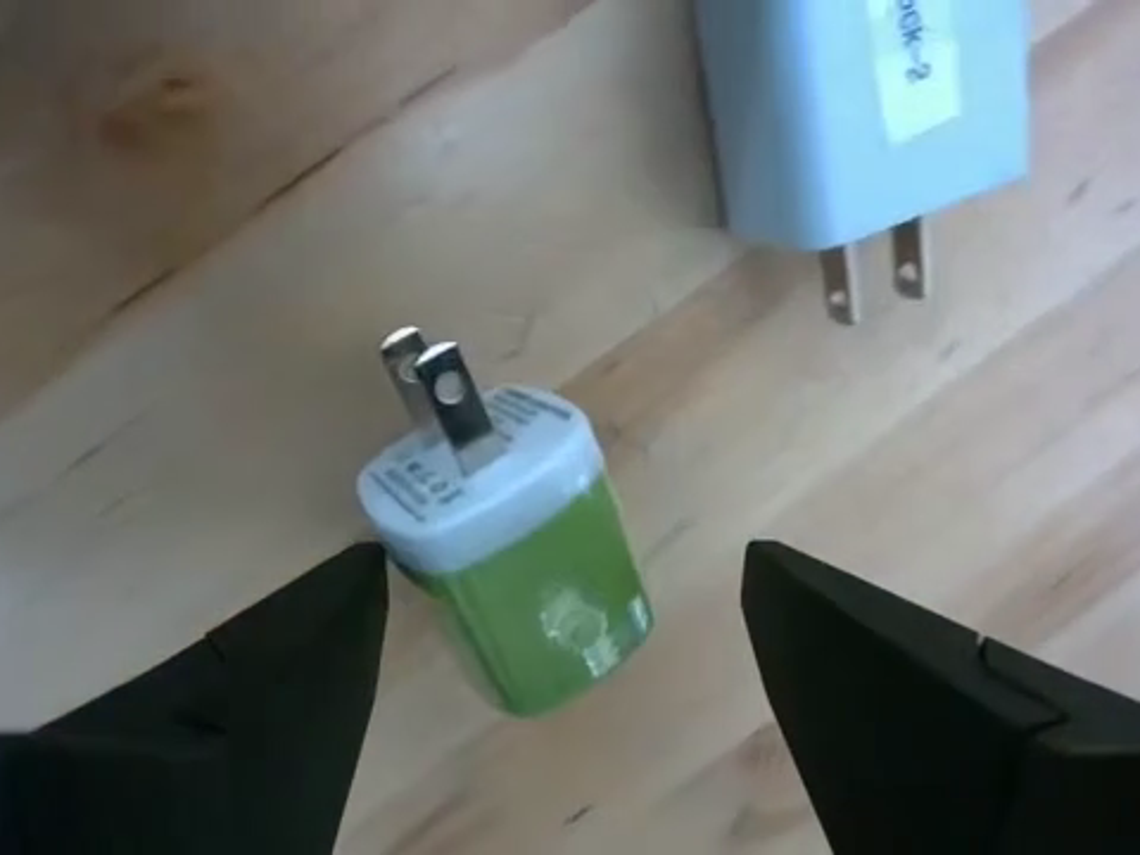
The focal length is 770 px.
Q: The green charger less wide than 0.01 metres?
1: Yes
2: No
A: 2
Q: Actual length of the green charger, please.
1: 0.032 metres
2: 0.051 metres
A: 2
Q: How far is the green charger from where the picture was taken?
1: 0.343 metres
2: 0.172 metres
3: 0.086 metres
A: 3
